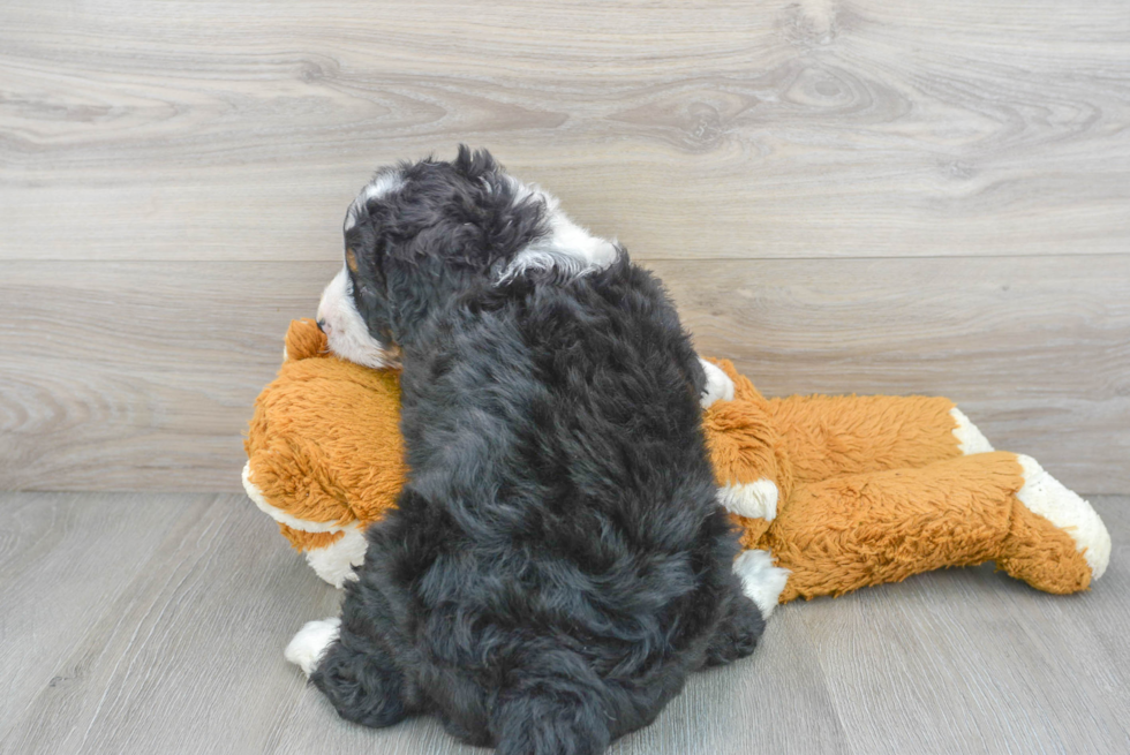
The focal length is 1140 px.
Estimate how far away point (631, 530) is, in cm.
51.3
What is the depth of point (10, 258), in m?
0.733
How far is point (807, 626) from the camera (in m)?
0.630
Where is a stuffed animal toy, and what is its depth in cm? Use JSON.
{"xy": [762, 466], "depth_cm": 61.8}
